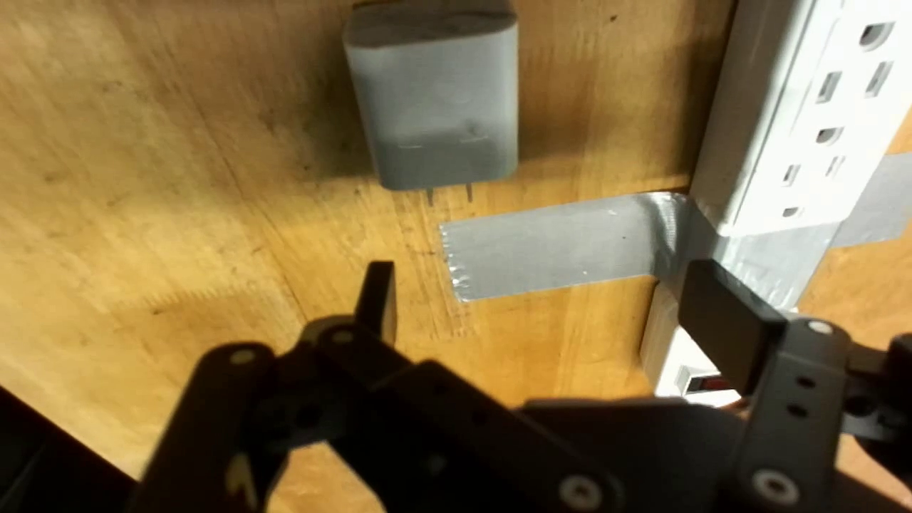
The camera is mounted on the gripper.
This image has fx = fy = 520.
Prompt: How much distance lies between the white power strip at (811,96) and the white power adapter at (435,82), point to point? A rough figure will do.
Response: 4 in

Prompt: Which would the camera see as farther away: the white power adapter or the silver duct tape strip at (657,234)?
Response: the silver duct tape strip

